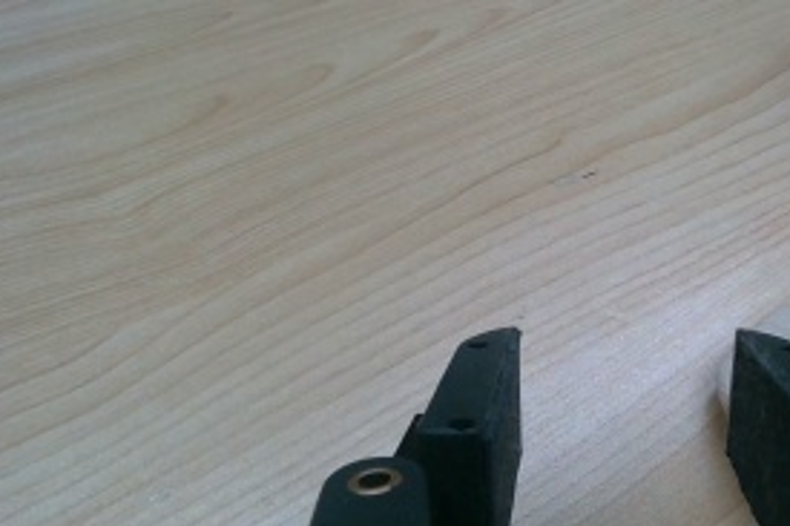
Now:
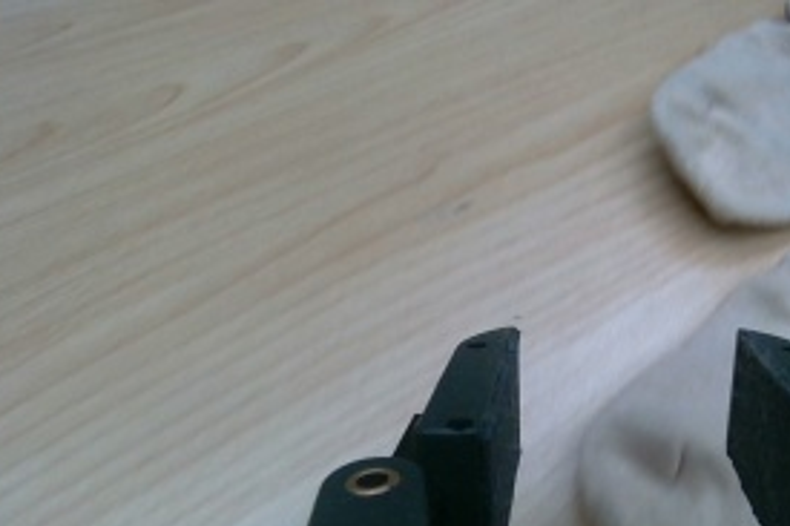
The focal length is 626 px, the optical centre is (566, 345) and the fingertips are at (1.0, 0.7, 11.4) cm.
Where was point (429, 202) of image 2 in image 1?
[560, 168]
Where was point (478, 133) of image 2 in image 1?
[599, 111]
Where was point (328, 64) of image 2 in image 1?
[458, 49]
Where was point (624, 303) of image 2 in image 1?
[745, 260]
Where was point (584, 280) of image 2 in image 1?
[707, 239]
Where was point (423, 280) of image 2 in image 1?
[559, 236]
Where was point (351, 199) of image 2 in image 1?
[489, 165]
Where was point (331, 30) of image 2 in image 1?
[457, 20]
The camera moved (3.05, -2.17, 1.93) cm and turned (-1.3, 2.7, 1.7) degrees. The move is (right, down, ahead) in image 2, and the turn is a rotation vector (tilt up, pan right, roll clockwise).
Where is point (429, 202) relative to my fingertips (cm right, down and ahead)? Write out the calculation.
Same point in image 1: (560, 168)
Lens distortion: small
With the camera's turn undone = (560, 168) rotated by (1.3, -2.7, -1.7) degrees = (525, 153)
Parallax in x = 525 - 429 = 96 px
Pixels from centre = 525 - 566 = -41 px
Depth = (focal length · move right - pixels from centre · move ahead) / parallax = (626 · 3.05 - (-41) · 1.93) / 96 = (1909.3 - (-79.13)) / 96 = 1988.43 / 96 = 20.7 cm
Right of the camera = (x - centre x) · depth / focal length = (429 - 566) · 20.7 / 626 = -4.5 cm
Down from the camera = (y - centre y) · depth / focal length = (202 - 345) · 20.7 / 626 = -4.7 cm
From the fingertips = (right, down, depth) - fingertips = (-4.5, -4.7, 20.7) - (1.0, 0.7, 11.4) = (-5.5, -5.4, 9.3) cm
Would closing now pinch that exact spot? no
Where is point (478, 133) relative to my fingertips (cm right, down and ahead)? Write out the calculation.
Same point in image 1: (599, 111)
Lens distortion: small
With the camera's turn undone = (599, 111) rotated by (1.3, -2.7, -1.7) degrees = (562, 94)
Parallax in x = 562 - 478 = 84 px
Pixels from centre = 562 - 566 = -4 px
Depth = (focal length · move right - pixels from centre · move ahead) / parallax = (626 · 3.05 - (-4) · 1.93) / 84 = (1909.3 - (-7.72)) / 84 = 1917.02 / 84 = 22.8 cm
Right of the camera = (x - centre x) · depth / focal length = (478 - 566) · 22.8 / 626 = -3.2 cm
Down from the camera = (y - centre y) · depth / focal length = (133 - 345) · 22.8 / 626 = -7.7 cm
From the fingertips = (right, down, depth) - fingertips = (-3.2, -7.7, 22.8) - (1.0, 0.7, 11.4) = (-4.2, -8.4, 11.4) cm
Would closing now pinch that exact spot? no
